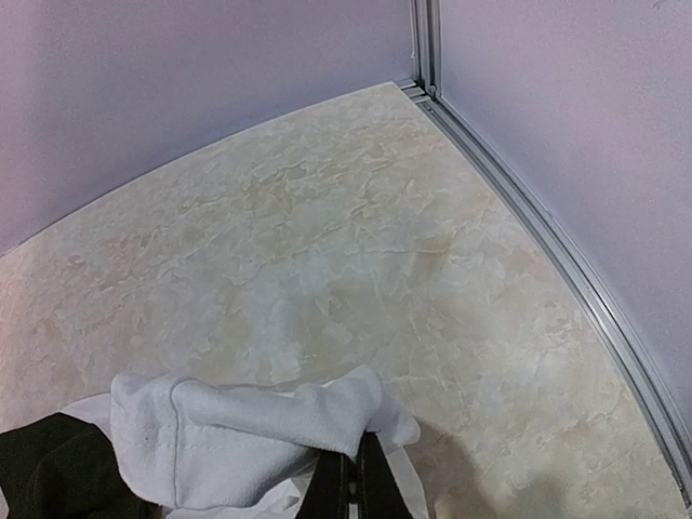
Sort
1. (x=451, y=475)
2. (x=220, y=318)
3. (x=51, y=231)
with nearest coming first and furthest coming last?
1. (x=451, y=475)
2. (x=220, y=318)
3. (x=51, y=231)

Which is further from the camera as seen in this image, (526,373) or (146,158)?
(146,158)

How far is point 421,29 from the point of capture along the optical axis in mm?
451

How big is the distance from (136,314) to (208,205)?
0.496ft

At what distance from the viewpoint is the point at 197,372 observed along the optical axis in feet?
0.98

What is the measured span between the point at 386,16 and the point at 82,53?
0.41 meters

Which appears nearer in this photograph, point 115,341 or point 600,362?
point 600,362

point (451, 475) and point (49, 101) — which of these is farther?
point (49, 101)

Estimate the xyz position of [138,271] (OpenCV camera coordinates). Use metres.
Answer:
(-0.238, 0.016, 0.375)

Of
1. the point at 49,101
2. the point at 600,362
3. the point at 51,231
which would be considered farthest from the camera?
the point at 51,231

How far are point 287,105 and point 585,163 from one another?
0.40m

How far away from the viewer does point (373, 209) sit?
37.1cm

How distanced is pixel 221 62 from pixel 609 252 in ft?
1.66

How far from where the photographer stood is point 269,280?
34.1 cm

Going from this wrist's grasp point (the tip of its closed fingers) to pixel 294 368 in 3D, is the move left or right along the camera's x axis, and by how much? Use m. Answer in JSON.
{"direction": "left", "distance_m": 0.044}

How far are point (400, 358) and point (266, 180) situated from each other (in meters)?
0.26

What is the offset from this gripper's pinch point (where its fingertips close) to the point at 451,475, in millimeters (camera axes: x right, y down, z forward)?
(72, 101, 130)

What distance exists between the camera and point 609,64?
0.21 metres

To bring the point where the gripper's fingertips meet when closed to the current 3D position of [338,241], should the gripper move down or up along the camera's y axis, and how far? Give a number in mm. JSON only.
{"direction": "up", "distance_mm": 68}

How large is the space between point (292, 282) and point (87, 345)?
0.25 metres

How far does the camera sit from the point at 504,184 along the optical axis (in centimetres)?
39.5

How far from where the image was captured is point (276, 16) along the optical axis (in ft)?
1.30

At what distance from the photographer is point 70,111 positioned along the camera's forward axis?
379 mm

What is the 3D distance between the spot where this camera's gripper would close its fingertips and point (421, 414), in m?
0.18

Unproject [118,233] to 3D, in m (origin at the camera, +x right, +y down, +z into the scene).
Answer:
(-0.302, -0.033, 0.421)

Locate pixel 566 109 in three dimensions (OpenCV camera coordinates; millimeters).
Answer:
(210, -142, 292)

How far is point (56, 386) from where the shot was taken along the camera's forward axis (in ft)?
1.00
